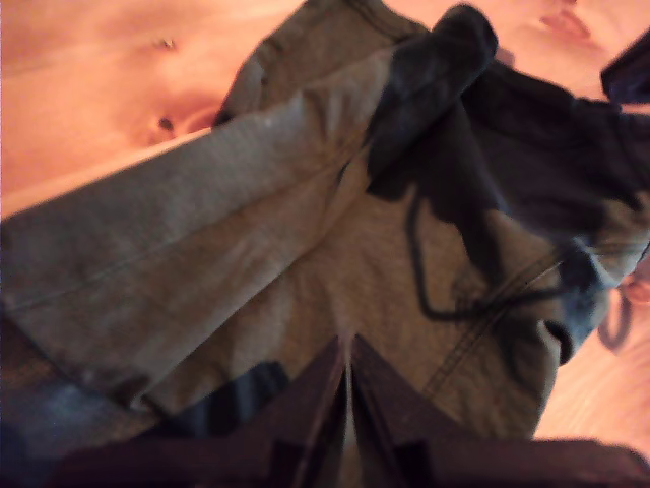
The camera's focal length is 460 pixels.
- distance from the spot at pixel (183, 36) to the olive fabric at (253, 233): 0.106 meters
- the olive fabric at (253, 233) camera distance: 0.187 meters
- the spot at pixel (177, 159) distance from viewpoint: 0.175 meters
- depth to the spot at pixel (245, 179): 0.188 meters
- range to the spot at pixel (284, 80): 0.227 meters
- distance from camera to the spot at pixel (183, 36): 0.217 meters
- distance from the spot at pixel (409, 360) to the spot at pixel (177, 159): 0.125 meters
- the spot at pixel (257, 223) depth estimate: 0.189 meters
